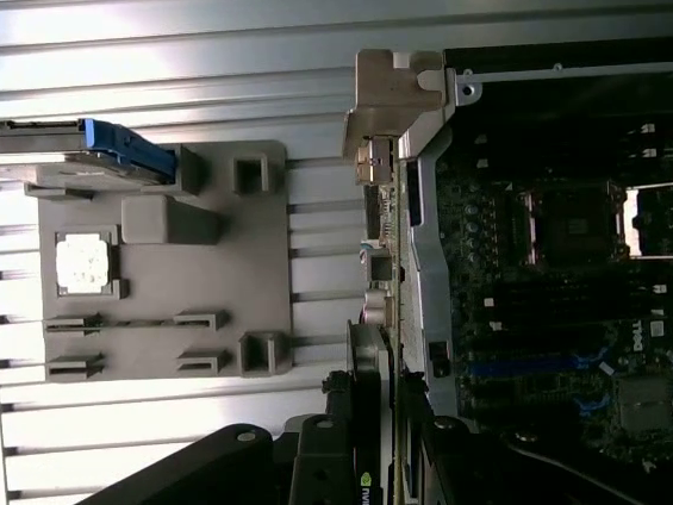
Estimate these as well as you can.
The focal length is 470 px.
viewer distance to the gpu at (373, 368): 5.8 inches
the motherboard at (565, 292) depth estimate: 15.7 inches
nearest pick (the point at (107, 150), the point at (217, 400)): the point at (107, 150)
further back: the point at (48, 299) or the point at (118, 175): the point at (48, 299)
farther target (the point at (627, 153), the point at (380, 79)): the point at (627, 153)
the point at (107, 150) → the motherboard at (565, 292) length: 14.4 inches
the point at (91, 242) z-depth: 15.8 inches
